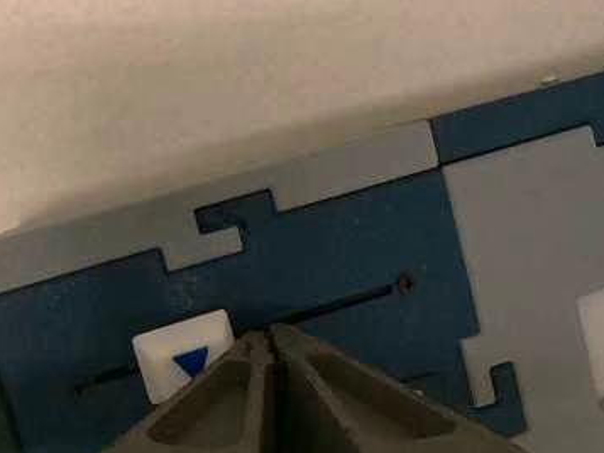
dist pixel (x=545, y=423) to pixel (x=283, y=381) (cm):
8
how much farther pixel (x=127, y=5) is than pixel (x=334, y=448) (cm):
13
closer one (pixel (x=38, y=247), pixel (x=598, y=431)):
pixel (x=38, y=247)
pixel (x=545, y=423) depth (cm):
17
